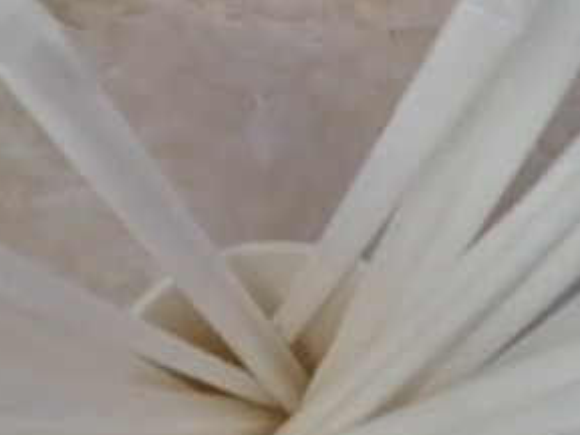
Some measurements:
Input: From pixel 524,276, how far is pixel 444,13?
[A] 0.120 m
[B] 0.057 m
[C] 0.250 m
Output: C
Input: Estimate the camera's range to pixel 172,303.
[A] 0.151 m
[B] 0.222 m
[C] 0.328 m
Output: B
Input: Say whether pixel 113,57 is located less than 0.2 m from the camera that shot this.
[A] No
[B] Yes
Output: A
